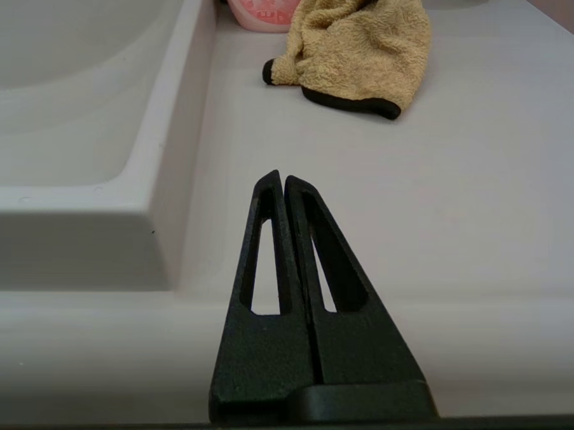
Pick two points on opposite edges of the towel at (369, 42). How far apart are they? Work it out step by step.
True span ≈ 12.2 cm
Endpoints: (294, 13), (426, 64)
Span in pixels = √((426 − 294)² + (64 − 13)²) = 142 px
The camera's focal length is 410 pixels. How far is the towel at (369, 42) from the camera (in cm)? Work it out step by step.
Depth = focal length × true span ÷ span in pixels = 410 × 12.2 ÷ 142 = 35.2 cm
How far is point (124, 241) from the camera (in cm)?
17.8
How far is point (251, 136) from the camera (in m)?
0.29
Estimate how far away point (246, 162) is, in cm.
27.3
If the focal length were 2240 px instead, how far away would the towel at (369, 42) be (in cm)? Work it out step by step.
Depth = focal length × true span ÷ span in pixels = 2240 × 12.2 ÷ 142 = 192.5 cm
